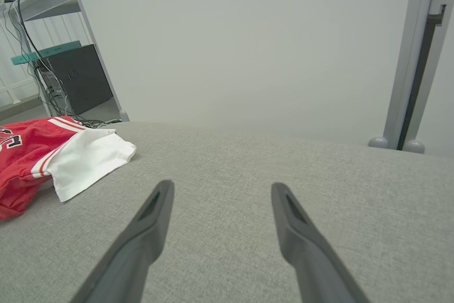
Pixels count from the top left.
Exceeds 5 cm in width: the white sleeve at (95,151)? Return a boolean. True
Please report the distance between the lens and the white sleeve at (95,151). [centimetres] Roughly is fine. 37 cm
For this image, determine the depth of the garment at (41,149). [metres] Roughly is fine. 0.33 m
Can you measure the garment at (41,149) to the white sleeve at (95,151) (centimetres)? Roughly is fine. 7 cm
